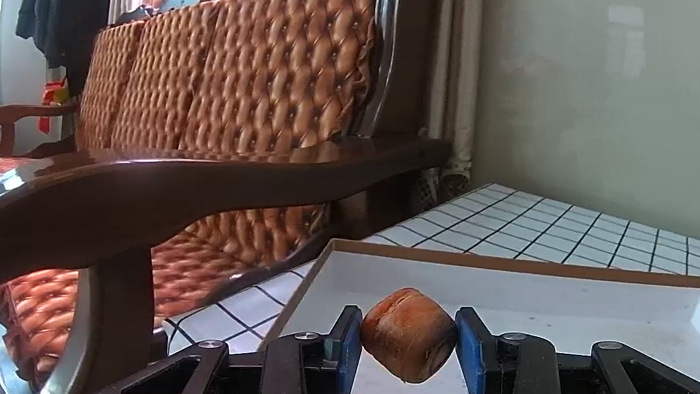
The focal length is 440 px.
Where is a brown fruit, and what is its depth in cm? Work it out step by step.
Pixel: (408, 332)
Edges: (381, 362), (438, 305)
Apparent span = √((438 − 381)² + (362 − 305)²) = 81 px
True span ≈ 2.6 cm
Depth = focal length × true span ÷ apparent span = 440 × 2.6 ÷ 81 = 14.1 cm
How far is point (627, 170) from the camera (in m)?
0.619
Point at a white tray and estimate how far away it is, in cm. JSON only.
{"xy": [680, 321], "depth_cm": 32.2}
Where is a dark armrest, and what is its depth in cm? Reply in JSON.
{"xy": [74, 211], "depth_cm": 24.7}
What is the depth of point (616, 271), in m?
0.326
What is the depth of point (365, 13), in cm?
61.7
